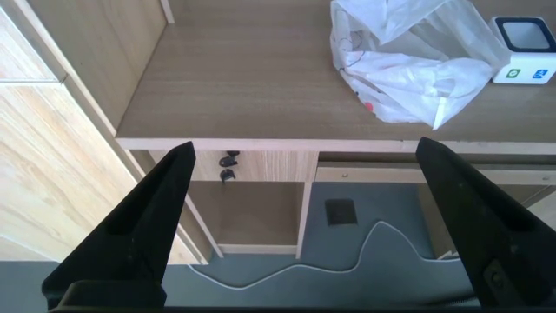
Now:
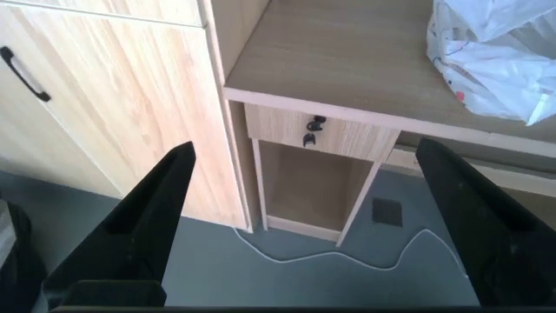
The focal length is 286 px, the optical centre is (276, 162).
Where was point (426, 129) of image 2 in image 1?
[342, 147]
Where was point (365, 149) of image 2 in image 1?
[290, 173]
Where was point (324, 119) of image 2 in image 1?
[237, 152]
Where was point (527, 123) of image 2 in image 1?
[433, 127]
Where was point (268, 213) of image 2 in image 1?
[218, 243]
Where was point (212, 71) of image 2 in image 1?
[92, 124]
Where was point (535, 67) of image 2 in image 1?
[428, 72]
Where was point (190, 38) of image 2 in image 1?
[50, 94]
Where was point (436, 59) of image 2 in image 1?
[341, 69]
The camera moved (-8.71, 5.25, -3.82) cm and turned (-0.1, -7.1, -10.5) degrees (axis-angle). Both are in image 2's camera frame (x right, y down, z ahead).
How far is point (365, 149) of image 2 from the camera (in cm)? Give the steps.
Same point in image 1: (290, 173)
Lens distortion: small
Without the rotation = (290, 173) rotated by (0.1, 7.1, 10.5) degrees = (323, 178)
Shift in x = 323 − 365 = -42 px
Pixels from centre = 323 − 276 = 47 px
Depth = (focal length × move right − pixels from centre × move ahead) ÷ shift = (286 × (-8.71) − 47 × (-3.82)) ÷ (-42) = (-2491.06 − (-179.54)) ÷ (-42) = -2311.52 ÷ (-42) = 55.0 cm
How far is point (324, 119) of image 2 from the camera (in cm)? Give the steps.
Same point in image 1: (237, 152)
Lens distortion: small
Without the rotation = (237, 152) rotated by (0.1, 7.1, 10.5) degrees = (275, 148)
Shift in x = 275 − 324 = -49 px
Pixels from centre = 275 − 276 = -1 px
Depth = (focal length × move right − pixels from centre × move ahead) ÷ shift = (286 × (-8.71) − (-1) × (-3.82)) ÷ (-49) = (-2491.06 − 3.82) ÷ (-49) = -2494.88 ÷ (-49) = 50.9 cm
